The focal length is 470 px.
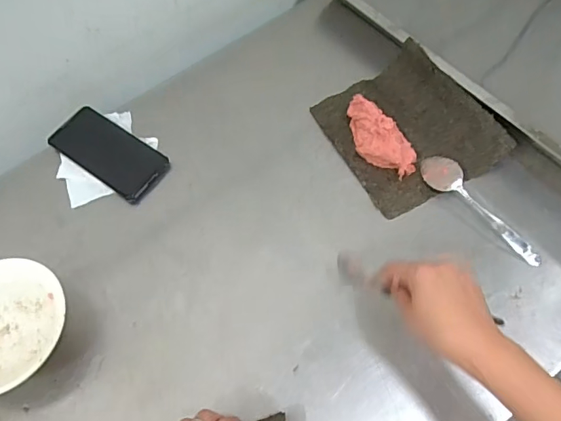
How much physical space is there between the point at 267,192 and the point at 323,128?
117 mm

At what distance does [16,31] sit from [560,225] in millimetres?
744

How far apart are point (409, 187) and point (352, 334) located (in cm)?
19.4

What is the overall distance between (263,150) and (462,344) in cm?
36.3

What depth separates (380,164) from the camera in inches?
23.19

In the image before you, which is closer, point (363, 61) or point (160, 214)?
point (160, 214)

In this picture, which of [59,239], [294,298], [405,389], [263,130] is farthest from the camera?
[263,130]

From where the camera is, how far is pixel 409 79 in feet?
2.045

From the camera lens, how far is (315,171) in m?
0.605

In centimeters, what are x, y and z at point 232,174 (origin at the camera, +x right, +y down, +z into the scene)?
(-6.3, -4.8, 61.5)

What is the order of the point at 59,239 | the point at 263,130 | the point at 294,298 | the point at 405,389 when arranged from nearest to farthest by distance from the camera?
the point at 405,389, the point at 294,298, the point at 59,239, the point at 263,130

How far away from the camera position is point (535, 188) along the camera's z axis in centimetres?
56.7

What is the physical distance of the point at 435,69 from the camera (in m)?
0.604

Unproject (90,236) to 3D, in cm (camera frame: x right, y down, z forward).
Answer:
(-23.7, 3.2, 58.5)

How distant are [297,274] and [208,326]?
0.116 m

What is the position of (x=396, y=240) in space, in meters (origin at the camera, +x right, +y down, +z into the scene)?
(0.137, 0.036, 0.553)

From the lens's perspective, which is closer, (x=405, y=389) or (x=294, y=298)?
(x=405, y=389)

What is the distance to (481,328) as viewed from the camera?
1.229 ft

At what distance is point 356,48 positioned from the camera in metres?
0.682

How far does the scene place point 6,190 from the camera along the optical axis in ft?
2.042

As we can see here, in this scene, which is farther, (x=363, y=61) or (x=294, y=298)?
(x=363, y=61)

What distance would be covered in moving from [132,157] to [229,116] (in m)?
0.143

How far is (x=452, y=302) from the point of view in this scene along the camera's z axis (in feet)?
1.258
